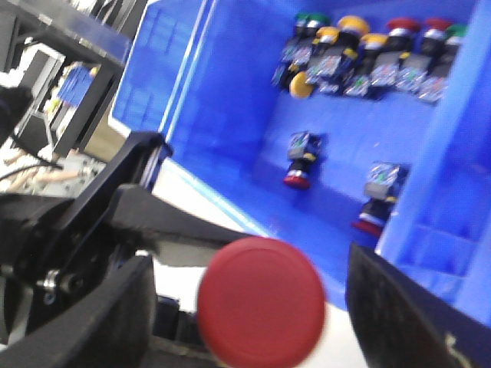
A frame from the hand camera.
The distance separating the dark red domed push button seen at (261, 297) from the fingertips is 0.7 centimeters.
